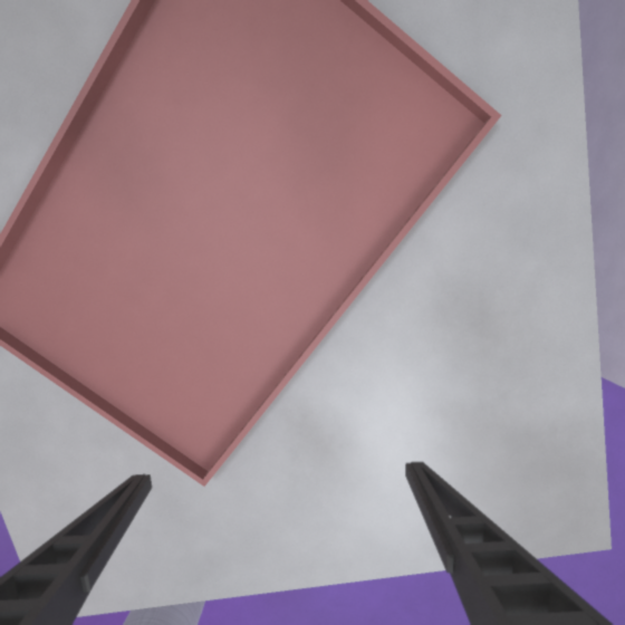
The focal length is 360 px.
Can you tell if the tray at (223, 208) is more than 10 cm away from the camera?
yes
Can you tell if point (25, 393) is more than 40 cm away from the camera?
no
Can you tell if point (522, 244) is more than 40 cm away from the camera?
no
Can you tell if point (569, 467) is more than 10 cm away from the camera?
yes
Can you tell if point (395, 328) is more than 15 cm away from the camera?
yes
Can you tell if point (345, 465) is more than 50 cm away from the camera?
no
